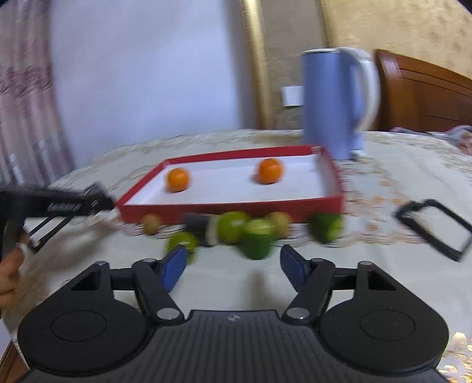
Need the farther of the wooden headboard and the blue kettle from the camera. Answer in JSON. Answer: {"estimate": "wooden headboard"}
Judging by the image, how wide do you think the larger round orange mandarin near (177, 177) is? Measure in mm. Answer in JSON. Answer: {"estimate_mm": 40}
